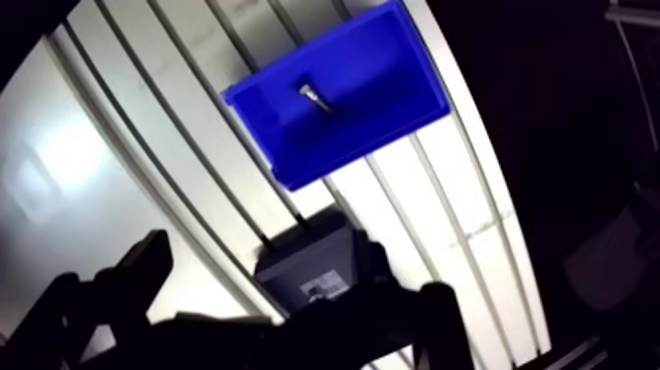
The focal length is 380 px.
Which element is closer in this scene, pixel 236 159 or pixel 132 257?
pixel 132 257

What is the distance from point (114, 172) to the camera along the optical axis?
37.8 centimetres

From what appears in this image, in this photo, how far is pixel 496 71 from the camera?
121.5 cm

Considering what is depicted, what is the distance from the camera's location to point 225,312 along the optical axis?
1.540ft

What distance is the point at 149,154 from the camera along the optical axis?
15.10 inches

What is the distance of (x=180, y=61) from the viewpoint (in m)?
0.336

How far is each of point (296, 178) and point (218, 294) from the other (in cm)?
22.5

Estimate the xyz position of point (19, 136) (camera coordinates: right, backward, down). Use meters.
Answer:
(-0.385, -0.352, -0.074)

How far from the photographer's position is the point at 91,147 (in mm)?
362

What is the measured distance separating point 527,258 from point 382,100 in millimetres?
292

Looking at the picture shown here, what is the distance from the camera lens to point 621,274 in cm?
103.6

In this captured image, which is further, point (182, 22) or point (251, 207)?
point (251, 207)

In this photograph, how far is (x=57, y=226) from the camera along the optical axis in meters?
0.410

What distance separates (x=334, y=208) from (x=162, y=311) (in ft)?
0.937

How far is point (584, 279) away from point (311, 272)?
1119mm

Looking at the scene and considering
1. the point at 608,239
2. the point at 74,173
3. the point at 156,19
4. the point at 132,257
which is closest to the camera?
the point at 132,257

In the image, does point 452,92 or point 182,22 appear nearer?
point 182,22

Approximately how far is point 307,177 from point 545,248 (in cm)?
124.2

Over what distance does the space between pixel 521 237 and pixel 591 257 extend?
87.2 centimetres

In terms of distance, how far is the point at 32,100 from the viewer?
13.08 inches

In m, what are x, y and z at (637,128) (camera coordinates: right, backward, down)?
(1.463, -1.296, -0.313)

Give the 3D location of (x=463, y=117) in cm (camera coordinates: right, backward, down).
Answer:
(14.1, -36.3, -8.0)

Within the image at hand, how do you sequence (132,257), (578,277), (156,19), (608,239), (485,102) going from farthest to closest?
1. (485,102)
2. (578,277)
3. (608,239)
4. (156,19)
5. (132,257)
